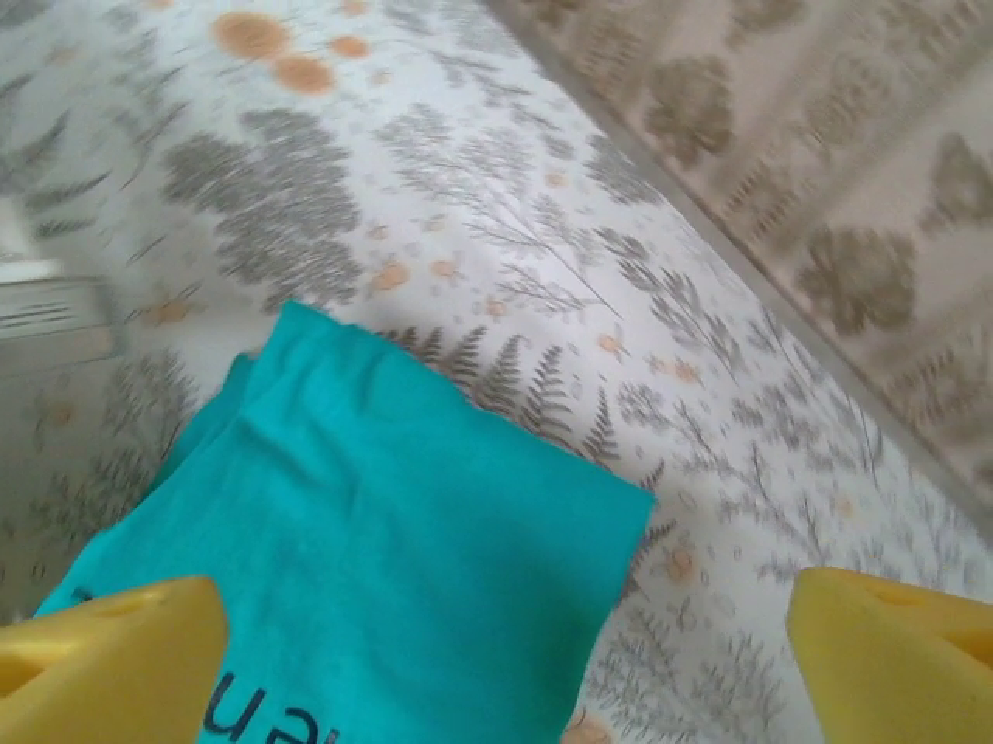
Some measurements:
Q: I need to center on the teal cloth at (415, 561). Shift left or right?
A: Left.
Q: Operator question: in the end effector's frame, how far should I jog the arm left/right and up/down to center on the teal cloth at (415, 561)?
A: 1.0 inches left / 2.2 inches down.
